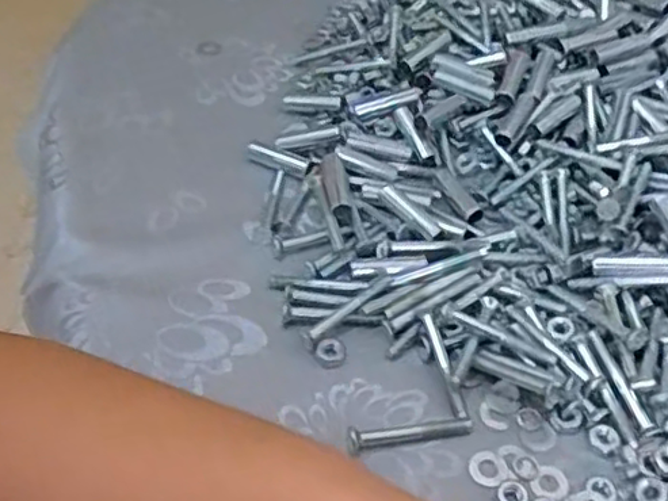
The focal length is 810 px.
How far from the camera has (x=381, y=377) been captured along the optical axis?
0.381 m

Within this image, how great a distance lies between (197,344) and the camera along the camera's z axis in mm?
388

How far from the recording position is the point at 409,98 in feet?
1.635

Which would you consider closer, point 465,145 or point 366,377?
point 366,377

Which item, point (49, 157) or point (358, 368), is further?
point (49, 157)

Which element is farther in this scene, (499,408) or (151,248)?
(151,248)

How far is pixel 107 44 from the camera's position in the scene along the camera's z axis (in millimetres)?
583

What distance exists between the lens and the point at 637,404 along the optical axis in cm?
36.8

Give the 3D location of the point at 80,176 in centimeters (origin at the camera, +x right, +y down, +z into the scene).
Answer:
(-14.9, -4.3, 47.2)

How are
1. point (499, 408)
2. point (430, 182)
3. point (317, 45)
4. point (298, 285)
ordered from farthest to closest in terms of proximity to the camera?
point (317, 45) > point (430, 182) > point (298, 285) > point (499, 408)

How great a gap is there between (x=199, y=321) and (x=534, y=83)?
0.837ft

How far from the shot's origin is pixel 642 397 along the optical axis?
0.370 metres

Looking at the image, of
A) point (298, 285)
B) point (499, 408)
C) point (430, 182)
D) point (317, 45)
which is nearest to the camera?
point (499, 408)

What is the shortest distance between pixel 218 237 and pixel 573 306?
18.7 centimetres

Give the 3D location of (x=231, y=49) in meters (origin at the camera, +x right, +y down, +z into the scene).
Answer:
(-0.071, -0.139, 0.557)

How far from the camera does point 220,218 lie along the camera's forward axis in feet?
1.459

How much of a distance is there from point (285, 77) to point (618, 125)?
210 mm

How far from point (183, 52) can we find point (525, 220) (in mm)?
260

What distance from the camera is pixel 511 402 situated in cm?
37.3

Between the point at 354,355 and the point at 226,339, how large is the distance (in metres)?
0.062

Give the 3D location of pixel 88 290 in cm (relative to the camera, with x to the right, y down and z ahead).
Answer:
(-12.4, 2.0, 40.7)

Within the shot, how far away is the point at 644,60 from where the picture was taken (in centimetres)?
52.1

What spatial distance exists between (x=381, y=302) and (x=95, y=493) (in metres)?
0.164
